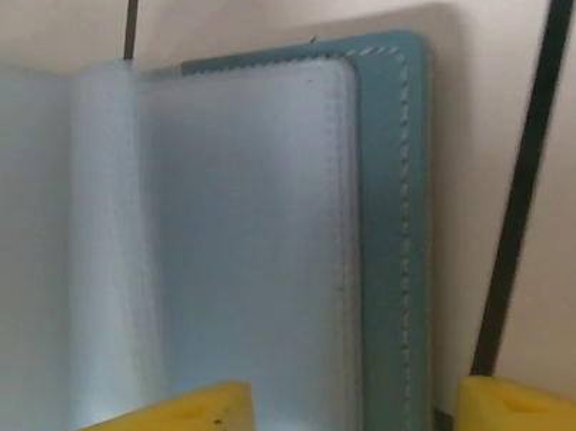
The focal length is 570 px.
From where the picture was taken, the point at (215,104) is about 4.4 in away.
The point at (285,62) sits 4.0 in from the camera.
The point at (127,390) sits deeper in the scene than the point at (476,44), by 2.0 in.
